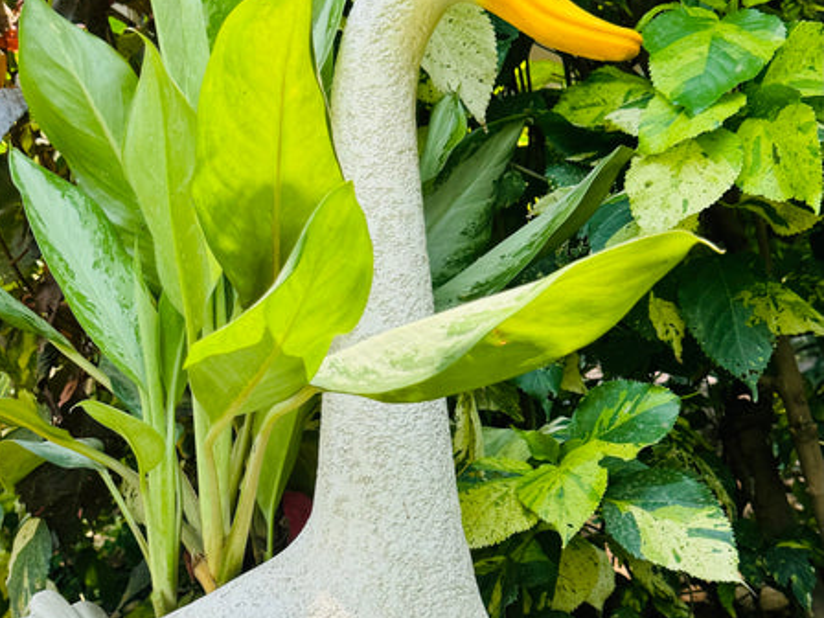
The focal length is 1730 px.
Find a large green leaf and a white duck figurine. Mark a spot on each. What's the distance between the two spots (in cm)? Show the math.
Large green leaf: at (503, 326), depth ≈ 84.3 cm
White duck figurine: at (355, 595), depth ≈ 102.5 cm
Gap in the image plane ≈ 16.3 cm
Depth gap = 102.5 − 84.3 = 18.2 cm
Total distance = √(gap in the image plane² + depth gap²) = √(16.3² + 18.2²) = 24.4 cm
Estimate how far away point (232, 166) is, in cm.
94.5
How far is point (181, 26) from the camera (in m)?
1.110
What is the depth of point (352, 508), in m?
1.039
